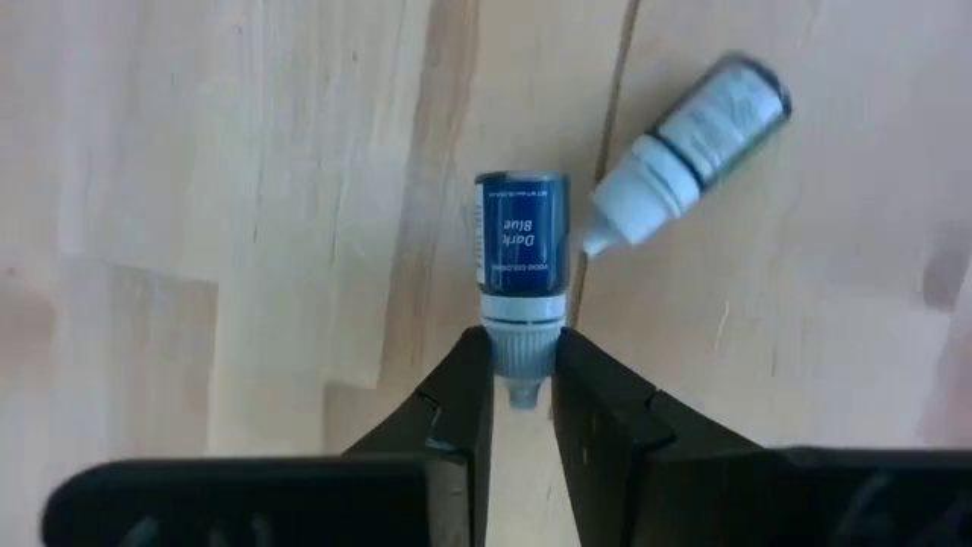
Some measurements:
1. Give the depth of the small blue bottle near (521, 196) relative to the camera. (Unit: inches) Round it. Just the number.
4
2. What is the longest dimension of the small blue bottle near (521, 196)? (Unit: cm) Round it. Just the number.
5
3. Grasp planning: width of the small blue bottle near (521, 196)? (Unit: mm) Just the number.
17
